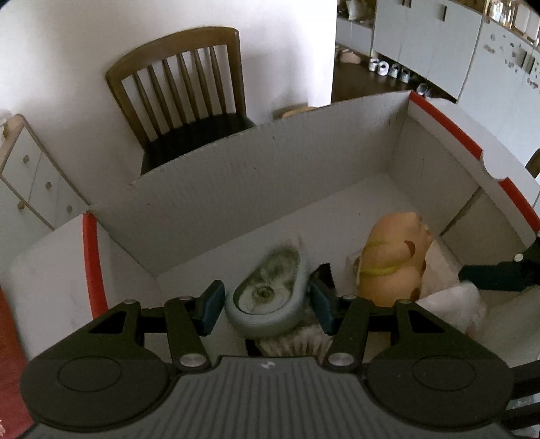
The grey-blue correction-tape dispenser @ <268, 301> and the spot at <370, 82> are 90 inches apart.
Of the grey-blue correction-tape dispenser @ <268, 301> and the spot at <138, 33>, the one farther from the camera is the spot at <138, 33>.
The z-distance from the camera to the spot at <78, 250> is 9 inches.
